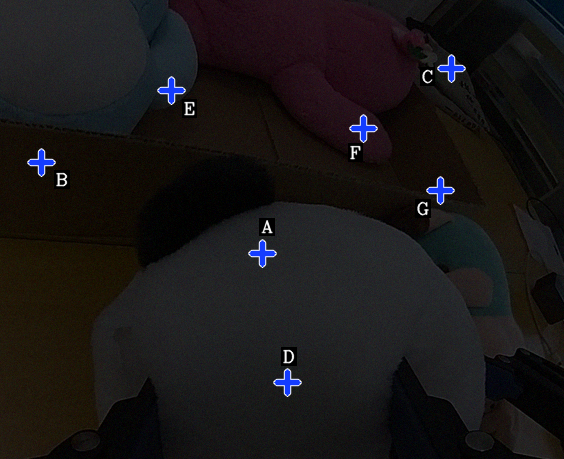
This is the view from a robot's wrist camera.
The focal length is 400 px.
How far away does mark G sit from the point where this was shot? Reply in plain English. 39.2 centimetres.
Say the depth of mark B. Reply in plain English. 16.5 centimetres or so.
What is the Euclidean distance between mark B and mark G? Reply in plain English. Approximately 35.8 centimetres.
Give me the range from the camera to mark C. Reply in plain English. It's about 82.6 centimetres away.
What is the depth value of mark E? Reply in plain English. I'd estimate 25.8 centimetres.
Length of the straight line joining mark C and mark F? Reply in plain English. approx 59.9 centimetres
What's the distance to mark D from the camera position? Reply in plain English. Its depth is about 9.8 centimetres.
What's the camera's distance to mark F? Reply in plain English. It's about 39.6 centimetres away.
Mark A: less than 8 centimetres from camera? No
